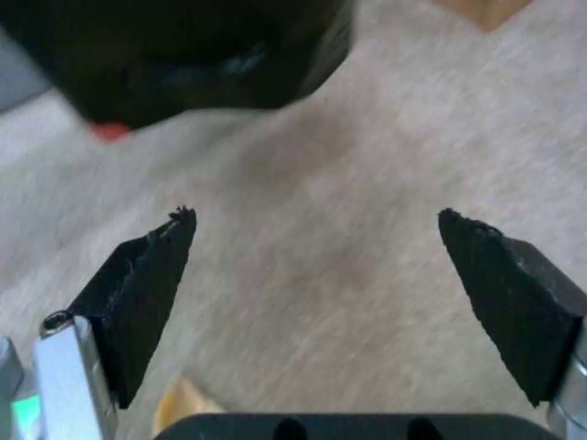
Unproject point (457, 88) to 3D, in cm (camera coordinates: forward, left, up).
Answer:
(47.0, -25.8, 15.7)

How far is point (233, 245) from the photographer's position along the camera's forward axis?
36.2 cm

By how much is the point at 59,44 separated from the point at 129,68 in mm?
33

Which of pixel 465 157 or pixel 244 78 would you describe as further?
pixel 465 157

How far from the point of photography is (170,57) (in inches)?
6.72

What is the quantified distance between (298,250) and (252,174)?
0.118m

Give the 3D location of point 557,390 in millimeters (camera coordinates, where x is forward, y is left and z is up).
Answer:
(77, -68, -33)

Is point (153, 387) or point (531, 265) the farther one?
point (153, 387)

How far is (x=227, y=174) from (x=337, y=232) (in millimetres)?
170

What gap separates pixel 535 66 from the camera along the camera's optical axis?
0.480 m

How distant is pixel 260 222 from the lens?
375 mm

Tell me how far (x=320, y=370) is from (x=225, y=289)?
0.124 m

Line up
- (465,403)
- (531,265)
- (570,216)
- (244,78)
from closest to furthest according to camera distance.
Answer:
(531,265) → (244,78) → (465,403) → (570,216)

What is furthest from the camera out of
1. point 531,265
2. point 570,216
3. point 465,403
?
point 570,216

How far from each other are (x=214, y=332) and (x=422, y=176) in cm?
29.4

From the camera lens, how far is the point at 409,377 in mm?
275

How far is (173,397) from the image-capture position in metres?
0.268

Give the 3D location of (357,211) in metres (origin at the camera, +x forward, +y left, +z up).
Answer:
(0.372, -0.079, 0.009)

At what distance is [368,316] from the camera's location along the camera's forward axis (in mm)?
306

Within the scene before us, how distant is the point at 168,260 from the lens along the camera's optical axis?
3.91 inches

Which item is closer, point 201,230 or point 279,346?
point 279,346

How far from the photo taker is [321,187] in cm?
39.4

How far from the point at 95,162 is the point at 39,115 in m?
0.180
